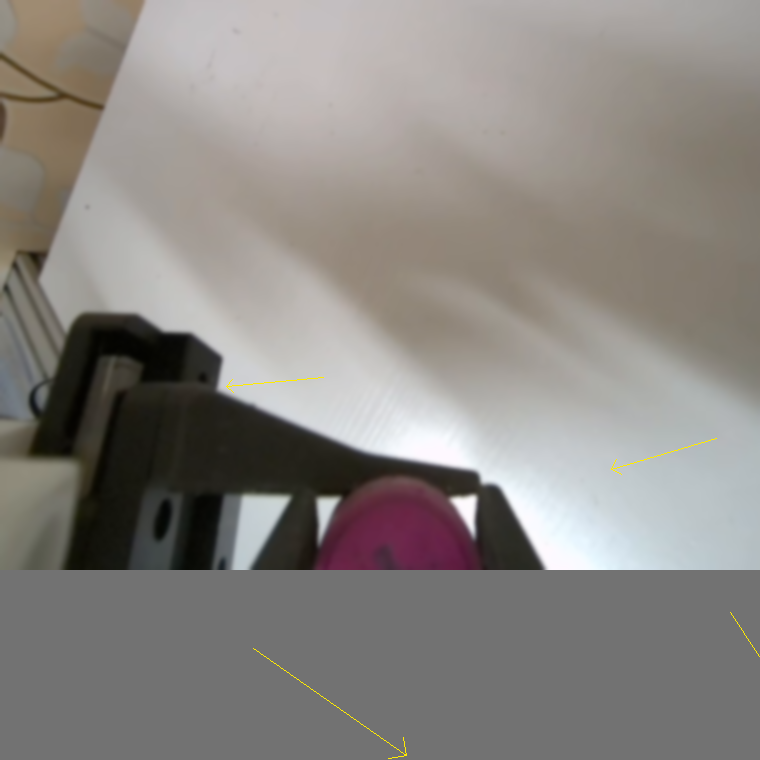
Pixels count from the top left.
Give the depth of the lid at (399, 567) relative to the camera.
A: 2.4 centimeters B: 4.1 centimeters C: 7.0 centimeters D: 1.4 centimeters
C
